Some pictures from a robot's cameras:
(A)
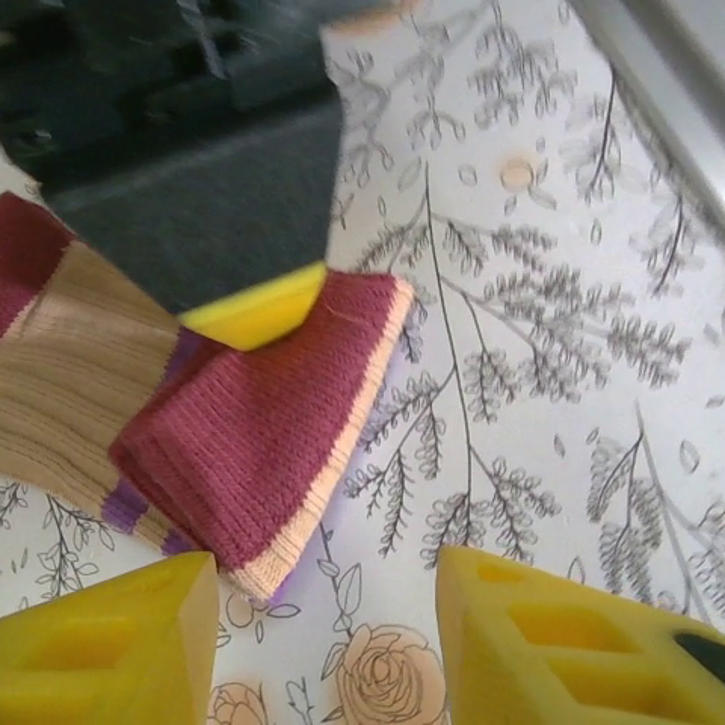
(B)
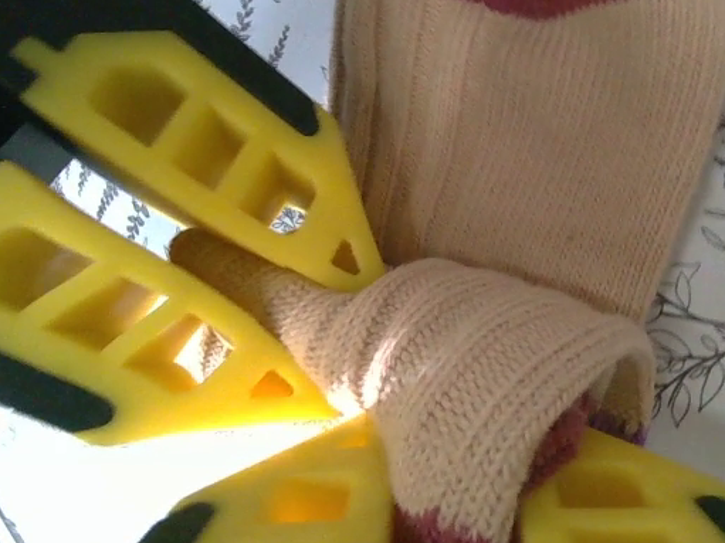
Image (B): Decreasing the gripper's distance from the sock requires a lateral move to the right.
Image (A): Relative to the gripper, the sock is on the left.
